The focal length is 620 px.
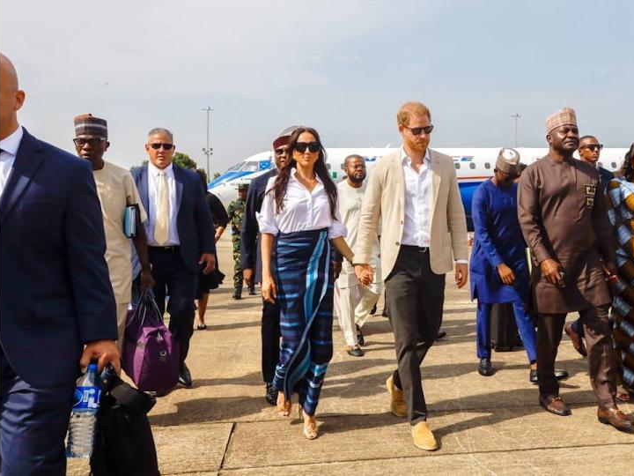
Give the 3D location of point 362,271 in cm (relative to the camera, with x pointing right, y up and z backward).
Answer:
(31, -22, -415)

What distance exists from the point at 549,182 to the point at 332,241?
160 cm

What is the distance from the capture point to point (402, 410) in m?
4.43

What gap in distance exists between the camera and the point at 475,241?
582cm

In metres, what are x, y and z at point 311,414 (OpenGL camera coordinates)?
(-0.04, -1.16, -4.06)

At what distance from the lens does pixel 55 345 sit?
219 cm

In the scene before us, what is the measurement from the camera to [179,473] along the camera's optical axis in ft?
11.6

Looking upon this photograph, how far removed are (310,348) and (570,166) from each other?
2.26 meters

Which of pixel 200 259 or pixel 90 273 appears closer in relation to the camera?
pixel 90 273

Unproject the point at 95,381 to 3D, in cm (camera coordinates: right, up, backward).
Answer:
(-81, -52, -232)

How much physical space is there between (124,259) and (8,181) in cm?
227

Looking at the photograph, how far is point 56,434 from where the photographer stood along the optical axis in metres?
2.16

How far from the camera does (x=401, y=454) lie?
3.71 metres

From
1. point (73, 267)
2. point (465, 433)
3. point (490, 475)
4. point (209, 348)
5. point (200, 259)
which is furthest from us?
point (209, 348)

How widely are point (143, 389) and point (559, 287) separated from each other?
2.87 meters

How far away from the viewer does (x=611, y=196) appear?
15.1ft

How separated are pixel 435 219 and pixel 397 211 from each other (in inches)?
10.3

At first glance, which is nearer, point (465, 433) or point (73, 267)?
point (73, 267)

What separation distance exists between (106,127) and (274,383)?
213 centimetres

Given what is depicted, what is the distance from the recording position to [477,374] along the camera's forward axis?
217 inches

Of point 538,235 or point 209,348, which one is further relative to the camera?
point 209,348

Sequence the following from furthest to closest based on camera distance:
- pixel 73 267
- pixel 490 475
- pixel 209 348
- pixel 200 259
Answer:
pixel 209 348 > pixel 200 259 > pixel 490 475 > pixel 73 267

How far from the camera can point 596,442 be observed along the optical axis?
3.81 metres
